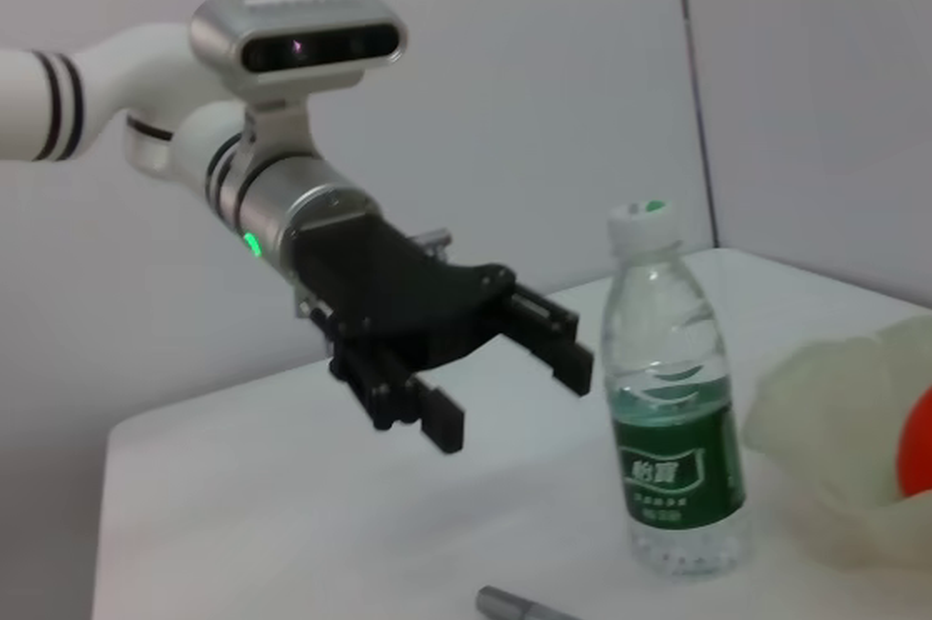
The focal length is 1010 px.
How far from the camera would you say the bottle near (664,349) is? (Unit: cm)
Approximately 46 cm.
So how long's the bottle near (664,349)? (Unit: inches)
Probably 7 in.
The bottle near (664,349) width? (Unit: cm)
6 cm, roughly.
